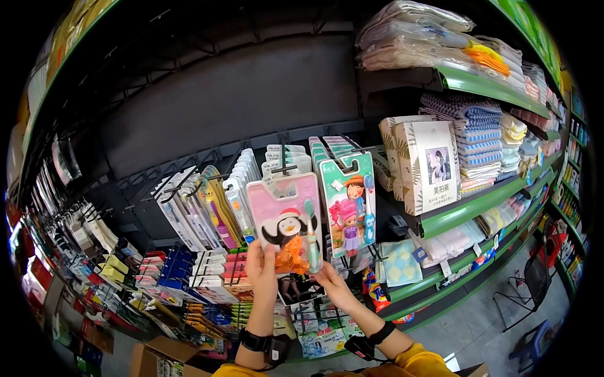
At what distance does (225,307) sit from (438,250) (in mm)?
893

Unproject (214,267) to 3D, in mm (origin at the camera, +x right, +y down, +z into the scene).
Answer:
(-278, 255, 555)

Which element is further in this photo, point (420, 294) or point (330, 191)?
point (420, 294)

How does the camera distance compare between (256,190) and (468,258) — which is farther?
(468,258)

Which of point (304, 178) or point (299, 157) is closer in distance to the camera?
point (304, 178)

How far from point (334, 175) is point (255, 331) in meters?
0.311

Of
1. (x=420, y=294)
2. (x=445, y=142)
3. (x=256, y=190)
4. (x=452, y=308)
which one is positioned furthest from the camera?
(x=452, y=308)

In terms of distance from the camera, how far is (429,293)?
70.4cm

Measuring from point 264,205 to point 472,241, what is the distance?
31.52 inches

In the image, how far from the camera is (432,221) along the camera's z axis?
0.318 metres

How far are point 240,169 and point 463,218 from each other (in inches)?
19.87

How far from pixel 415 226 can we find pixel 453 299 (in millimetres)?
1339

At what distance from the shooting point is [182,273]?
54.3 cm

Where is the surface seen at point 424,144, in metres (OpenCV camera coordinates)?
(0.231, -0.085, 0.301)

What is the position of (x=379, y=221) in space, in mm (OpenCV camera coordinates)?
(345, 137, 783)

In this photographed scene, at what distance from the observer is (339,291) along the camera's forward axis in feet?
1.069

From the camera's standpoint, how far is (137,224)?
1.937 feet

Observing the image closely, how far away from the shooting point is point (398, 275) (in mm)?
513

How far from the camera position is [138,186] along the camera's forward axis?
0.471 metres

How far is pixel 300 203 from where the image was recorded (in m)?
0.286

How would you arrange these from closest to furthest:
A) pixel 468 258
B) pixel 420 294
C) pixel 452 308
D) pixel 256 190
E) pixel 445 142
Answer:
pixel 256 190 → pixel 445 142 → pixel 468 258 → pixel 420 294 → pixel 452 308

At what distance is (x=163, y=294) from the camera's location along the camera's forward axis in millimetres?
520

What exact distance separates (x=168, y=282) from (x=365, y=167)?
2.237 ft
